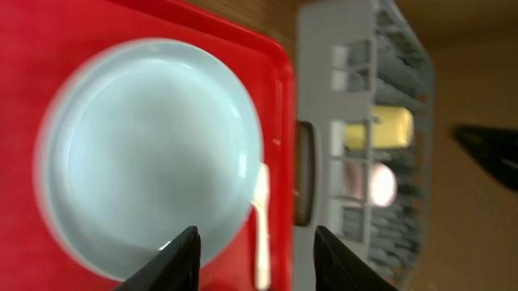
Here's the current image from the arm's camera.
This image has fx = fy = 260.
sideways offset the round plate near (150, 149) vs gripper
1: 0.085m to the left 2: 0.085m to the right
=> 1
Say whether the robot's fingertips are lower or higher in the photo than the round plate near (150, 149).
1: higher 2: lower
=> 2
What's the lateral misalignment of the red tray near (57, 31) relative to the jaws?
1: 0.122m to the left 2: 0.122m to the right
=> 1
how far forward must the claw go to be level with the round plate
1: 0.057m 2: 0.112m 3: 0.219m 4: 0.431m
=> 2
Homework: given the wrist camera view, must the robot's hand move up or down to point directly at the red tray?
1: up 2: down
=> 1
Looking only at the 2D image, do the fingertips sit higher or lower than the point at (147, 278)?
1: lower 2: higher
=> 2
